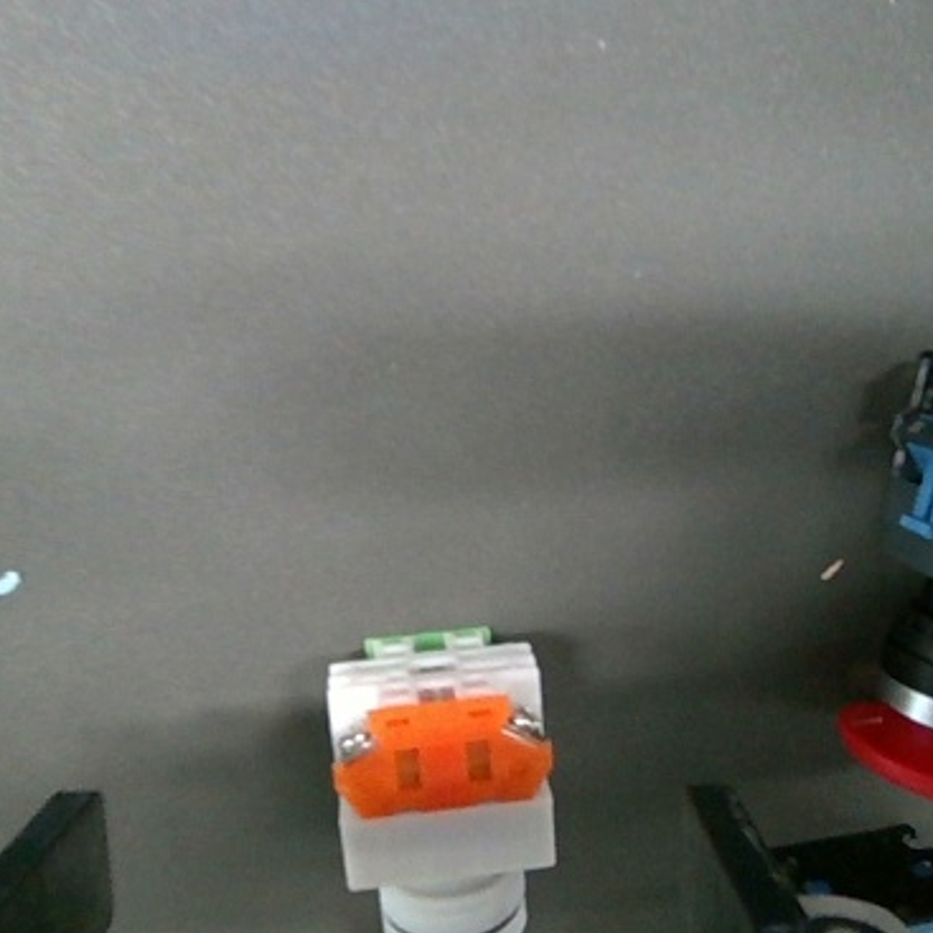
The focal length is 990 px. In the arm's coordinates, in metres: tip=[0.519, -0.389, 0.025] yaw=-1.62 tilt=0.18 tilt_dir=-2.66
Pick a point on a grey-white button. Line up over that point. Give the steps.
Grey-white button: pixel (441, 814)
Going straight down, the gripper lands at: (397, 841)
Error right in the picture ≈ 0.008 m
Error up in the picture ≈ 0.004 m
Picture right, in the arm's axes = (cos(yaw), sin(yaw)) = (cos(-1.62), sin(-1.62)) = (-0.049, -0.999)
Picture up, in the arm's axes = (-sin(yaw), cos(yaw)) = (0.999, -0.049)
Move = error right × picture right + error up × picture up = 0.008 × (-0.049, -0.999) + 0.004 × (0.999, -0.049) = (0.004, -0.008) m
New position = tip + move = (0.519, -0.389) + (0.004, -0.008) = (0.523, -0.397) m
Length of the move = √(0.004² + (-0.008)²) = 0.009 m
Lined up to begin with (within 0.02 m)? 0.009 < 0.02, so yes
